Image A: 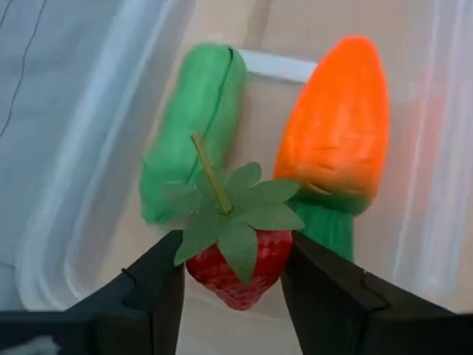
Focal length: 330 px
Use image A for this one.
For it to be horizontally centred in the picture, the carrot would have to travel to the left.
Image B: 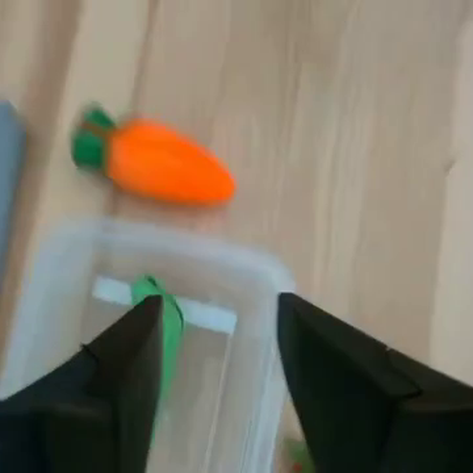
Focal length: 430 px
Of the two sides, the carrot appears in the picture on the left.
